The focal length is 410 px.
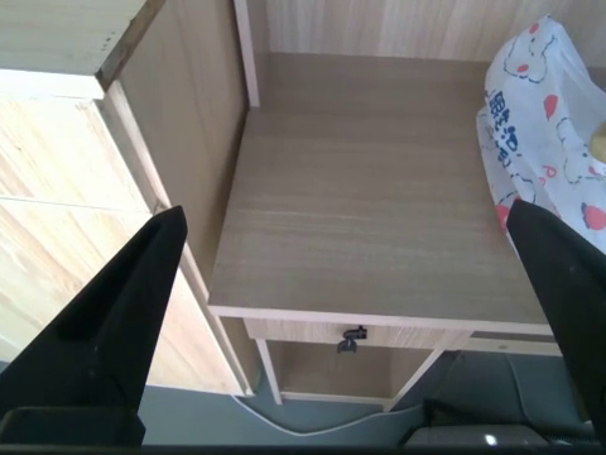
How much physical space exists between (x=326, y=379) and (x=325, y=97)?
2.065 feet

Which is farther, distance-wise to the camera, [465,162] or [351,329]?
[465,162]

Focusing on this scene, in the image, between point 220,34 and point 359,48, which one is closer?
point 220,34

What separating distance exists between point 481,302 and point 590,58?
505mm

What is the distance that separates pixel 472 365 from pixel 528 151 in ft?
2.615

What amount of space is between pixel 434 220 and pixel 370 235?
3.29 inches

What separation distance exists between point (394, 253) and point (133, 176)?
0.951ft

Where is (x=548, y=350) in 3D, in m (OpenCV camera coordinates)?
(0.319, 0.161, 0.549)

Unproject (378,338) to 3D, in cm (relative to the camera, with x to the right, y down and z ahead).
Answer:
(9.2, 13.9, 52.8)

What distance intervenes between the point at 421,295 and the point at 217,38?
0.361m

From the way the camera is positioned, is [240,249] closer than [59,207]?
No

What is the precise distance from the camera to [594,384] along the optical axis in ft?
0.298

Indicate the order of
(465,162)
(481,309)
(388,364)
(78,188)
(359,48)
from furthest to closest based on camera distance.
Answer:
(388,364) > (359,48) > (465,162) > (481,309) > (78,188)

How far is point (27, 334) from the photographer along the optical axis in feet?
2.427

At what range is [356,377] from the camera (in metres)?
0.970

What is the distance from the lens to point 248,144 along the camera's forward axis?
58.4 cm

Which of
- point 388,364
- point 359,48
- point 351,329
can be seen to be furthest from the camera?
point 388,364

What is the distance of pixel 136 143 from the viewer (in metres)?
0.332

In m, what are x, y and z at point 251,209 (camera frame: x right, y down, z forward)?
(-0.064, -0.021, 0.521)

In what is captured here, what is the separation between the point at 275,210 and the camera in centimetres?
52.0

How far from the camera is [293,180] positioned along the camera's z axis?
21.65 inches

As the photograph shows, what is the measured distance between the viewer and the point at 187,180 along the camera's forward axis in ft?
1.417

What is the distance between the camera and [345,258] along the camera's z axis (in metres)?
0.482
